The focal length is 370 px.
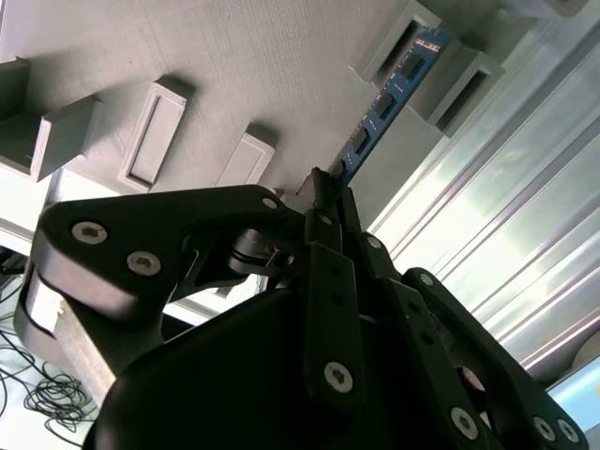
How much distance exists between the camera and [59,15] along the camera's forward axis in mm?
164

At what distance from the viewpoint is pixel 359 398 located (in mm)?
64

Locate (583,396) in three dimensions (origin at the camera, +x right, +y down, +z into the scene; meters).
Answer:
(0.199, 0.122, 0.257)

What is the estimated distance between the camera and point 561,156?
0.20m

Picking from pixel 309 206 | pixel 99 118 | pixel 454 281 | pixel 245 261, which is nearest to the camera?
pixel 245 261

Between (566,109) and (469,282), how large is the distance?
119 millimetres

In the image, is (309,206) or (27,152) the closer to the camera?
(309,206)

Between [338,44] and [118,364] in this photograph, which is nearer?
[118,364]

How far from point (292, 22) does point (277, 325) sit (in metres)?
0.14

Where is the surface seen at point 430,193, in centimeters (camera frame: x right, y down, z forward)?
(7.7, -1.6, 21.6)

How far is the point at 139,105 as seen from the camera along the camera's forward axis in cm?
18.5

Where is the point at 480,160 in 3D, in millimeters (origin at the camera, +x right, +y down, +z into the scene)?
(101, -34, 205)

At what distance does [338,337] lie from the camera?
0.07 metres

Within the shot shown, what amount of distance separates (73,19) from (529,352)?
359 millimetres

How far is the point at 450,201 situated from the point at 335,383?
0.18 m

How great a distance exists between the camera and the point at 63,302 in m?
0.07

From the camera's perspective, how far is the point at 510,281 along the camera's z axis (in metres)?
0.25

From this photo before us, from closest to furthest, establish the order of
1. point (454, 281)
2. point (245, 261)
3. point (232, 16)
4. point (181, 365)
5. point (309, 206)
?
point (181, 365) → point (245, 261) → point (309, 206) → point (232, 16) → point (454, 281)

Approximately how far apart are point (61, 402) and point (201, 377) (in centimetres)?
187.9

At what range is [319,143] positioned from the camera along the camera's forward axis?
0.638 ft

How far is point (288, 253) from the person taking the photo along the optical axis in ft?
0.36

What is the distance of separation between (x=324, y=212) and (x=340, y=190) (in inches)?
1.09

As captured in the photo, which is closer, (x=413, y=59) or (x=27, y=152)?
(x=413, y=59)
